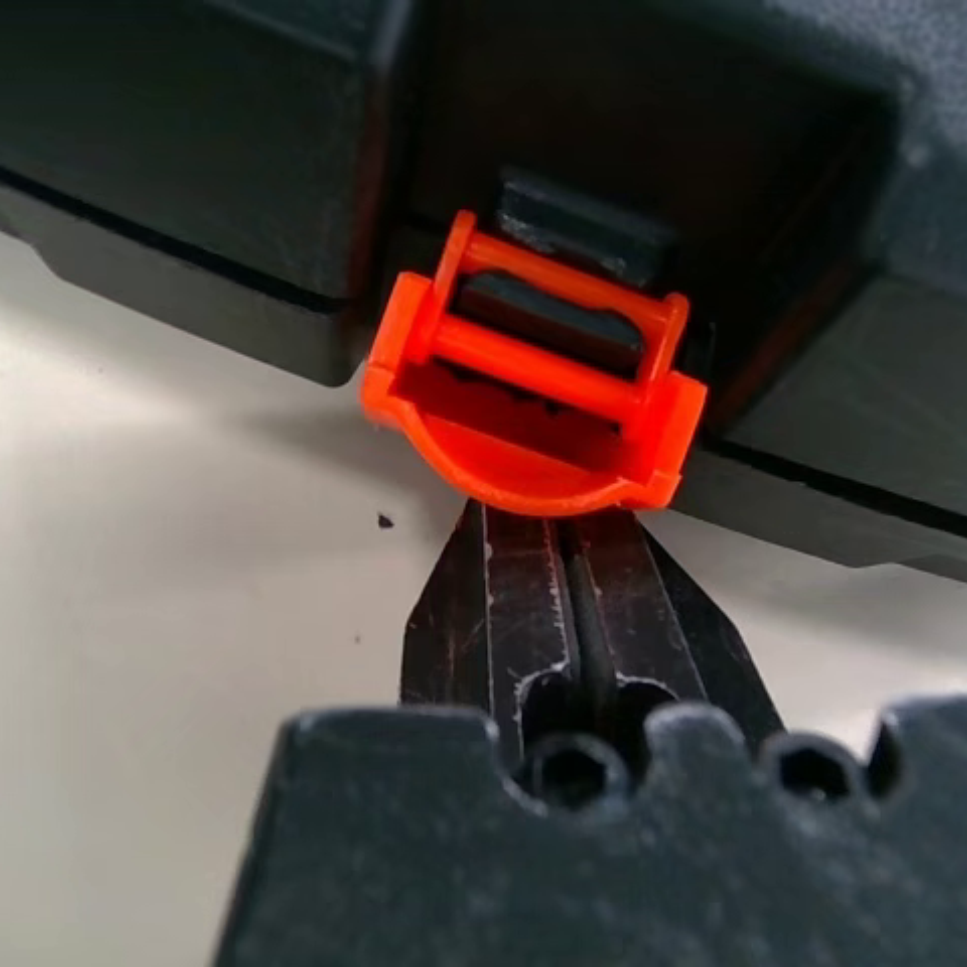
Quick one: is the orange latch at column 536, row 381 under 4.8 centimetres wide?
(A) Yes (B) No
A

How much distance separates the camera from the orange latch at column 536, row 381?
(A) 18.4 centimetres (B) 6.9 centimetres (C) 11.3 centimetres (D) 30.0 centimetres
B

